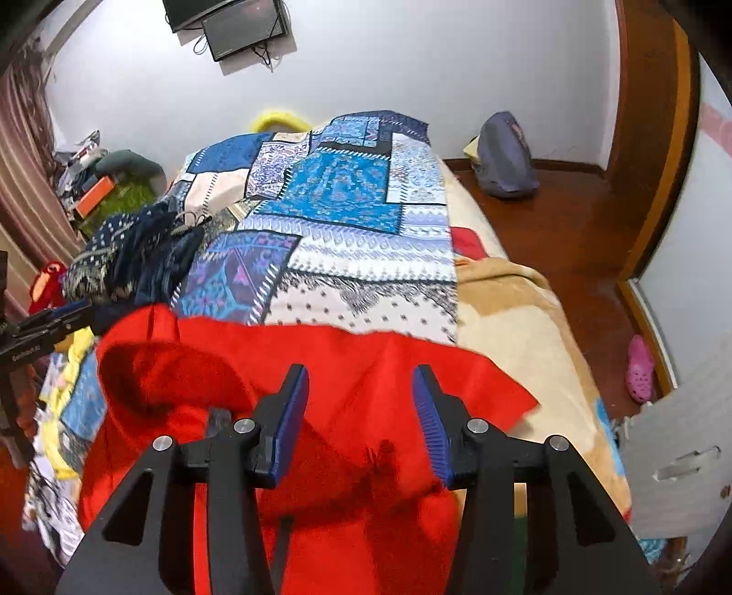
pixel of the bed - (516,321)
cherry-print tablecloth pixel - Not in this picture.
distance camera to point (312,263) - 38 cm.
